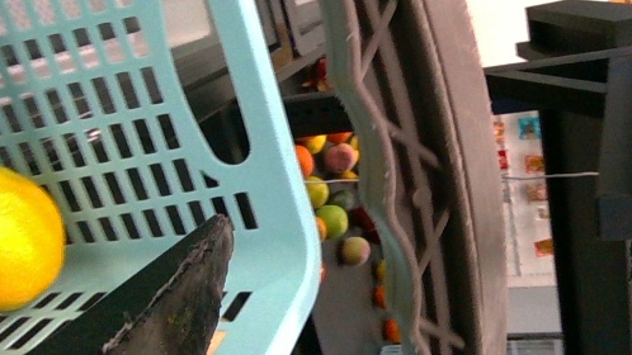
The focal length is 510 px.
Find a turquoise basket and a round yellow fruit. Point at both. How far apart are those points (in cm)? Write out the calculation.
Turquoise basket: at (135, 72), depth ≈ 28.3 cm
Round yellow fruit: at (17, 238), depth ≈ 26.5 cm
Difference in the image plane ≈ 10.5 cm
Depth difference = 28.3 - 26.5 = 1.8 cm
Straight-line distance = sqrt(difference in the image plane^2 + depth difference^2) = sqrt(10.5^2 + 1.8^2) = 10.7 cm
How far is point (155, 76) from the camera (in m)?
0.284
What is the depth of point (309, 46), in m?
0.914
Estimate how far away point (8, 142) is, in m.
0.301
